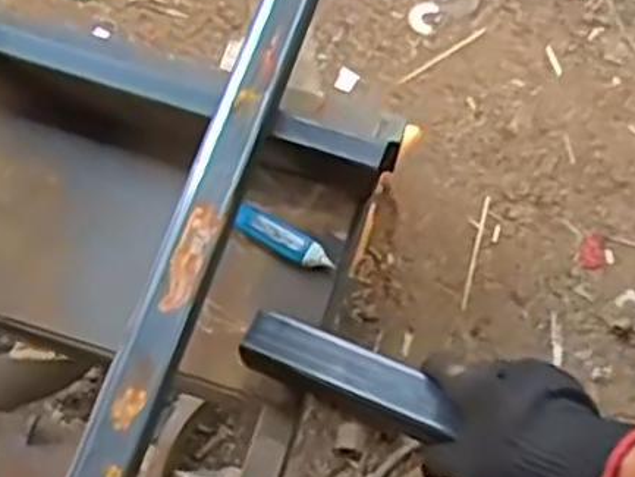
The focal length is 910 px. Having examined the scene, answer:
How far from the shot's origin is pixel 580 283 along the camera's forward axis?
1580 mm

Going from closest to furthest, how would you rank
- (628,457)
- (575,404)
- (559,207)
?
(628,457), (575,404), (559,207)

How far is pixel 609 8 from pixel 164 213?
1.314 meters

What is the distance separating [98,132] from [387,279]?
2.713 ft

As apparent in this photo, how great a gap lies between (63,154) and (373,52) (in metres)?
1.045

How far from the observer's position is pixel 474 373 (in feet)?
2.042

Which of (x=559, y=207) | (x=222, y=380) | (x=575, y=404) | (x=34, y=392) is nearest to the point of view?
(x=575, y=404)

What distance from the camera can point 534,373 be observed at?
0.623 meters

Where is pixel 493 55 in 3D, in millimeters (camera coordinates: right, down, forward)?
(336, -351, 1758)

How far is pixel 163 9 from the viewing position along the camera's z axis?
1.775 meters

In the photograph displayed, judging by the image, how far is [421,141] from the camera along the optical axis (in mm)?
1656

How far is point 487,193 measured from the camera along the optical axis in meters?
1.645

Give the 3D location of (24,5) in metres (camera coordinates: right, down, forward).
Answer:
(-0.572, -0.455, 1.758)

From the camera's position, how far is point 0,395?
139.9 cm

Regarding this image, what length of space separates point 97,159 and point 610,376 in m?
1.043

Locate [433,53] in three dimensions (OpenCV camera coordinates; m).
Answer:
(0.222, -0.355, 1.758)

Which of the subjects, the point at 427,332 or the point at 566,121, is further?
the point at 566,121

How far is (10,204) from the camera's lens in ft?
2.571

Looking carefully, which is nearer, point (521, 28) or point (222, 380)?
point (222, 380)

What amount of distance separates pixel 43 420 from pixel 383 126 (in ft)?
2.843

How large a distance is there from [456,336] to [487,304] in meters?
0.079

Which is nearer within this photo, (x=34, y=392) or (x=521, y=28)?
(x=34, y=392)

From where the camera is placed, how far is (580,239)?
162.6cm
